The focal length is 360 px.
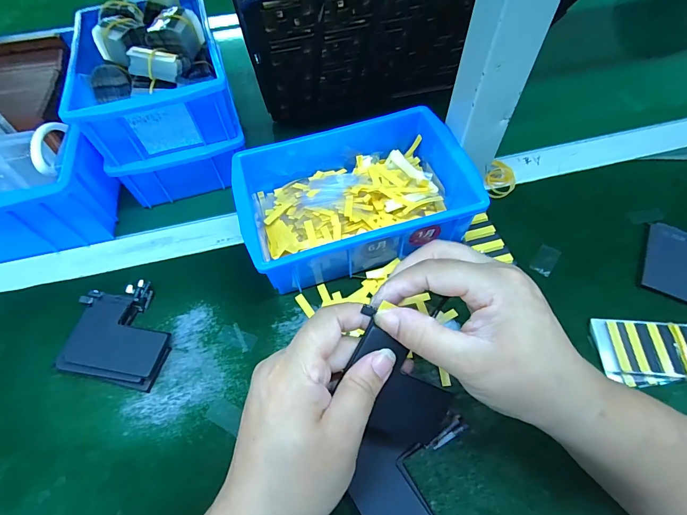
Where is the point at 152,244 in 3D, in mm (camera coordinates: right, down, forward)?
(-194, -13, 364)

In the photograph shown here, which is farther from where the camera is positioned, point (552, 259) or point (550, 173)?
point (550, 173)

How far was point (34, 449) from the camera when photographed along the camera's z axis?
0.872ft

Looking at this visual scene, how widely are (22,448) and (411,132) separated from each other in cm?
42.5

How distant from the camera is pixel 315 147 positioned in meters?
0.365

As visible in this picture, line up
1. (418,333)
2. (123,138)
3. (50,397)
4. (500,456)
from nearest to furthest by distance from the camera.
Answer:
(418,333) < (500,456) < (50,397) < (123,138)

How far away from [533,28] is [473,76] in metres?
0.047

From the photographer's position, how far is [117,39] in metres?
0.327

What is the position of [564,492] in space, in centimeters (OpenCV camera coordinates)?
(14.6, 15.5, 23.7)

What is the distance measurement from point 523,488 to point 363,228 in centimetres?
22.7

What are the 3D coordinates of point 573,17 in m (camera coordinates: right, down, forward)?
(0.978, -1.018, 1.524)

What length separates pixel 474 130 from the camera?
1.008 ft

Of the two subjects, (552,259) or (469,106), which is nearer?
(469,106)

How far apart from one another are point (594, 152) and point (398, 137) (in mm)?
237

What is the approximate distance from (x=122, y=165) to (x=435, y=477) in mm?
372

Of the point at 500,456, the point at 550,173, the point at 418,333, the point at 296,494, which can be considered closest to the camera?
the point at 296,494

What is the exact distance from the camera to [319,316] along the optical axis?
0.185 m

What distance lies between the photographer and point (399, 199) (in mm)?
337

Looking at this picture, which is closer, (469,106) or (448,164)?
(469,106)

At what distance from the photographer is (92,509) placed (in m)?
0.244

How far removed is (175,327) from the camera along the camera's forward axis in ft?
1.030

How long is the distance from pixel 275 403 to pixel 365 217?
0.673 ft

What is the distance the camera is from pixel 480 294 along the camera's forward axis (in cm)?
17.7
